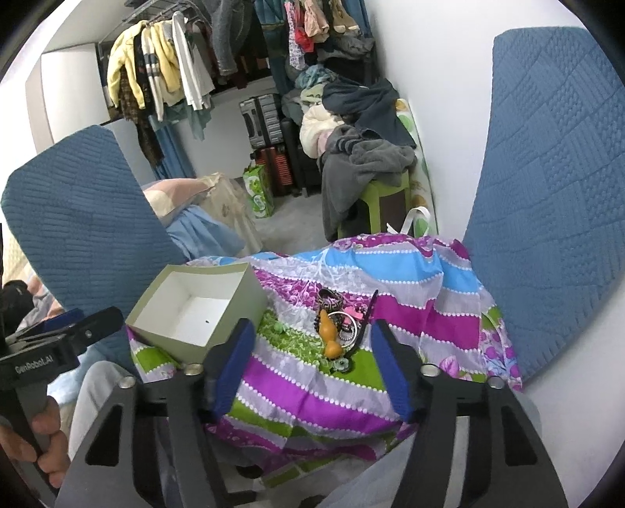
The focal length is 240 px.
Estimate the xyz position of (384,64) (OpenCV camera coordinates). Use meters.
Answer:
(0.453, -1.199, 1.050)

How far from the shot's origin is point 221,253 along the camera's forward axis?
791 mm

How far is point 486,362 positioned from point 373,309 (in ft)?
0.743

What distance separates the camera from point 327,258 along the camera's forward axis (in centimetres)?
53.5

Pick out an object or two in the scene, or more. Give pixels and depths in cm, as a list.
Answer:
- colourful striped cloth (410, 281): 44.3 cm
- white wall (441, 117): 57.8 cm

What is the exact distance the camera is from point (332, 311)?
1.409 feet

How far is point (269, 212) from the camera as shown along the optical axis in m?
1.661

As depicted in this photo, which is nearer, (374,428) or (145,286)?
(374,428)

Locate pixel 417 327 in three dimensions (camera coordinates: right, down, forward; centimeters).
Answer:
(18.3, 11.4, 37.0)

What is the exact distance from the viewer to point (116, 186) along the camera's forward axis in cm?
40.2

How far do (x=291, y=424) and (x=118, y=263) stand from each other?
1.561 feet

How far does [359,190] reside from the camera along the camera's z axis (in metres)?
0.773

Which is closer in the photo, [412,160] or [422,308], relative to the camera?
[422,308]

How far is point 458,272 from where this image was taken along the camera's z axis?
0.420 metres

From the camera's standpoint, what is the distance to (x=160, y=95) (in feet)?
3.188

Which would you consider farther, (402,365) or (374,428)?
(374,428)

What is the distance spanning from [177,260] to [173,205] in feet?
0.548

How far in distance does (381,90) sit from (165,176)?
91.51 inches
